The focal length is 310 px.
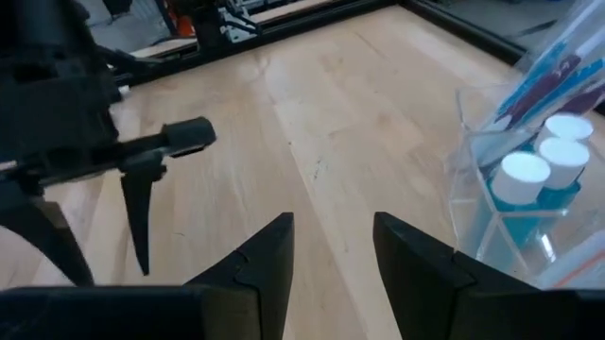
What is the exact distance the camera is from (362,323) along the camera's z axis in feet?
0.700

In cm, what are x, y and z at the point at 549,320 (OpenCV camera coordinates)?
(3.2, 1.9, 3.9)

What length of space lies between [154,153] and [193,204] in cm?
12.2

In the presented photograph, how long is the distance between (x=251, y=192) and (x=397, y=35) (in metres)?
0.372

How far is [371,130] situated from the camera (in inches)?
13.84

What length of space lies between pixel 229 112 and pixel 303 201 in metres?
0.208

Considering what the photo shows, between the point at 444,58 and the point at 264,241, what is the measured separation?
1.457 ft

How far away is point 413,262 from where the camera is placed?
75 millimetres

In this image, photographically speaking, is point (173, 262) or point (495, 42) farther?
point (495, 42)

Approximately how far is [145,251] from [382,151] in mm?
238

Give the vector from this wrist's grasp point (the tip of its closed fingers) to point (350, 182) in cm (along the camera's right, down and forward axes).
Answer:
(3.6, -0.7, 19.6)

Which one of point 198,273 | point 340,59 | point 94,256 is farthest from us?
point 340,59

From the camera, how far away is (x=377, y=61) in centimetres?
45.6

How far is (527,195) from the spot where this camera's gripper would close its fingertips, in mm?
124

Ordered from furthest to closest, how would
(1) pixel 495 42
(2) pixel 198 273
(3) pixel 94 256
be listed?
(1) pixel 495 42 → (3) pixel 94 256 → (2) pixel 198 273

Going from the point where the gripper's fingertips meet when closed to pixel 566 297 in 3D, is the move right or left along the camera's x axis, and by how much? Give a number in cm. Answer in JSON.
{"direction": "right", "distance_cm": 2.1}

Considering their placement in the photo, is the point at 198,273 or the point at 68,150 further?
the point at 198,273

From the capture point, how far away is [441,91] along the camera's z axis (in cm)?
37.8

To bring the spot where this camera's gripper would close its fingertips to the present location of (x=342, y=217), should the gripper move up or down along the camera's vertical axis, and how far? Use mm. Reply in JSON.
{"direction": "down", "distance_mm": 24}

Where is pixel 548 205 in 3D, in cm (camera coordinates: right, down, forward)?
(14.3, 2.0, 17.7)

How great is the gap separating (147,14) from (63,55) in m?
2.645

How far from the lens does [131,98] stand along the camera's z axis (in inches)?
20.94

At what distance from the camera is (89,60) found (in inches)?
7.98

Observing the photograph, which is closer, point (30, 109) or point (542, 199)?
point (30, 109)

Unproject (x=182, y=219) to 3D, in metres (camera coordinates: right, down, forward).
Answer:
(-0.125, 0.050, 0.314)

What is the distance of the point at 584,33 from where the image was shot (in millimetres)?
178

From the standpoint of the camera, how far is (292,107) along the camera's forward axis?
0.416 m
